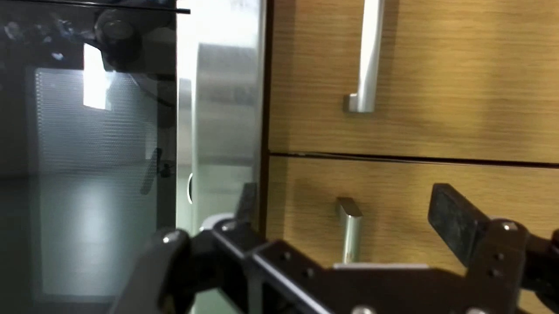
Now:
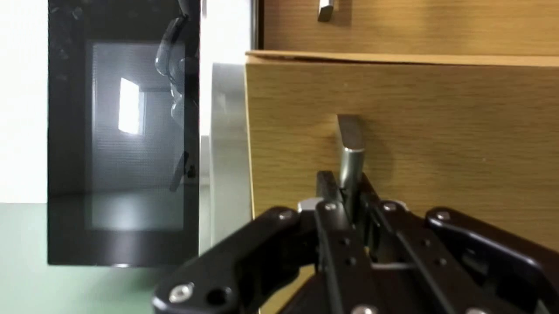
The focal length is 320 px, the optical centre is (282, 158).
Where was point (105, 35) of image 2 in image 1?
[50, 59]
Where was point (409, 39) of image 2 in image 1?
[460, 139]
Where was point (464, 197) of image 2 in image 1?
out of view
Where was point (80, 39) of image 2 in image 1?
[16, 63]
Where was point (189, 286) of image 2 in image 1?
on the gripper
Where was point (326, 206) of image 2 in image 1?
on the gripper
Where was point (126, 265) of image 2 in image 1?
out of view
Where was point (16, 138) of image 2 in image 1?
out of view
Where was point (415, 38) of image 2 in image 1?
[467, 138]
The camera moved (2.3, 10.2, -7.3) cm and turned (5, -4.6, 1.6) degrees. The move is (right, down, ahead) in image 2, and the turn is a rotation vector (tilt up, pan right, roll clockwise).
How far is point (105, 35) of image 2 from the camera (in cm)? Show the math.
Same point in image 1: (50, 59)
Lens distortion: small
Without the rotation = (50, 59) rotated by (-5, 4.6, -1.6) degrees = (89, 99)
Disparity in y = 99 - 35 = 64 px
Pixels from centre = 99 - 158 = -59 px
Depth = (focal length * move down - pixels from centre * move ahead) / disparity = (320 * 10.2 - (-59) * (-7.3)) / 64 = (3264 - 430.7) / 64 = 2833.3 / 64 = 44.3 cm
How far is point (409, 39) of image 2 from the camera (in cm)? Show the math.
Same point in image 1: (460, 139)
Lens distortion: small
Without the rotation = (460, 139) rotated by (-5, 4.6, -1.6) degrees = (495, 161)
Disparity in y = 161 - 39 = 122 px
Pixels from centre = 161 - 158 = 3 px
Depth = (focal length * move down - pixels from centre * move ahead) / disparity = (320 * 10.2 - 3 * (-7.3)) / 122 = (3264 - (-21.9)) / 122 = 3285.9 / 122 = 26.9 cm
